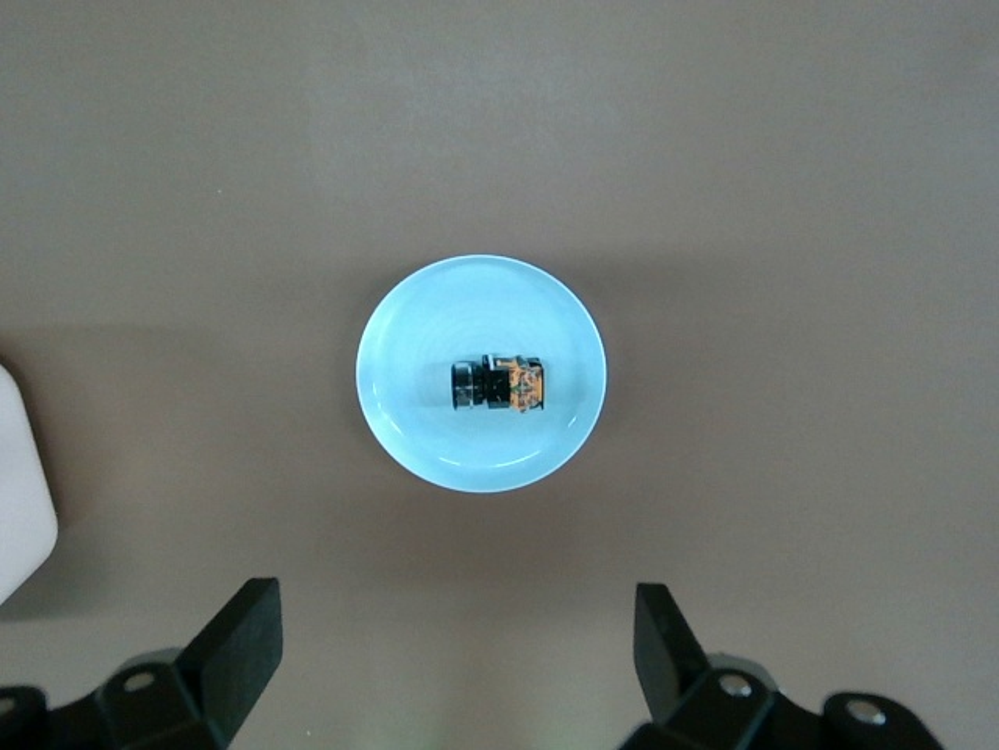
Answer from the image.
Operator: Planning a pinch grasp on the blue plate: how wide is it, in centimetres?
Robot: 18.3cm
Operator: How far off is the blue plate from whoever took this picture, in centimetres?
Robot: 44.7cm
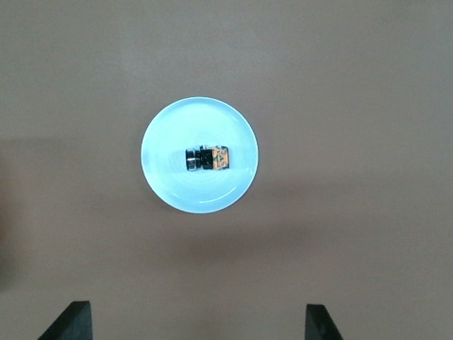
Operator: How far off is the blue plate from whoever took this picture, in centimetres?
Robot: 58.4cm
